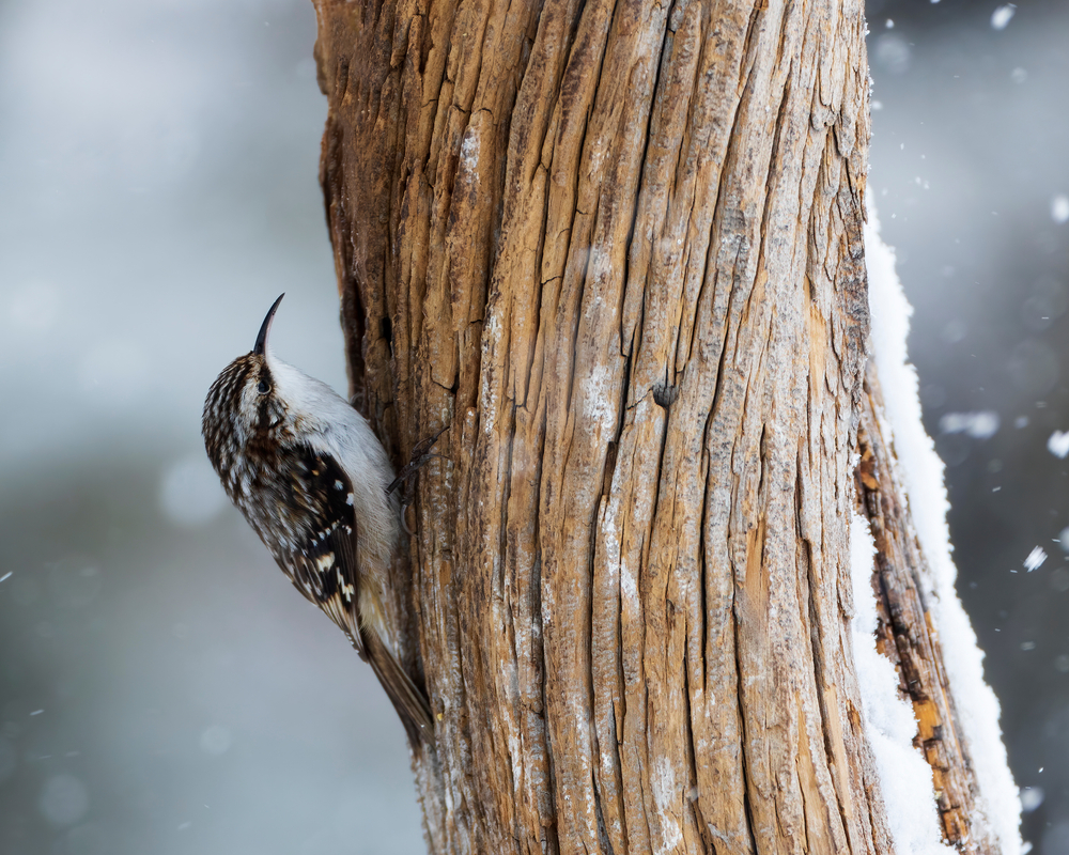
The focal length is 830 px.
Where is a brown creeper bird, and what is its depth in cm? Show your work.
Pixel: (314, 500)
Opposite edges: (244, 356), (430, 741)
Span in the image = √((430 − 244)² + (741 − 356)²) = 428 px
Real span ≈ 10.8 cm
Distance from the camera = focal length × real span / span in the image = 830 × 10.8 / 428 = 20.9 cm
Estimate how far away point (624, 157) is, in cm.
14.5
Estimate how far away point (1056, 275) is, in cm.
25.8
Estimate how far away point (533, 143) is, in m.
0.15
